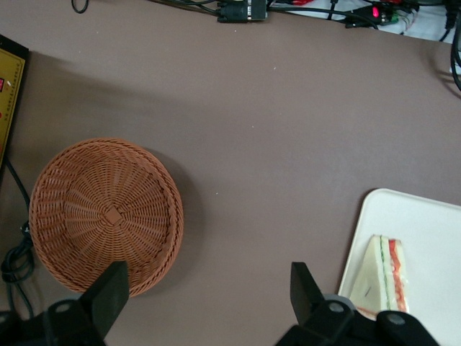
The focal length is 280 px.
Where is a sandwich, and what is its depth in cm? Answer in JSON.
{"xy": [385, 277], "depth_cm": 44.2}
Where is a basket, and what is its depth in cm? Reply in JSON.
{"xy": [104, 213], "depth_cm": 53.9}
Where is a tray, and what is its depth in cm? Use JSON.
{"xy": [431, 231], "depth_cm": 49.2}
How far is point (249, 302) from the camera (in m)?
0.53
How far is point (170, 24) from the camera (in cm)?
53.0
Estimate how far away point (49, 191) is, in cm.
52.1
